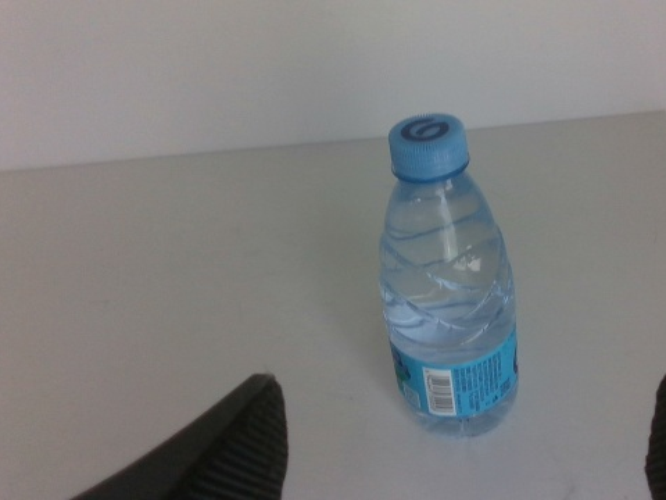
Fingertips to the bottle, what's the distance, in centimetres?
Answer: About 14.7 centimeters.
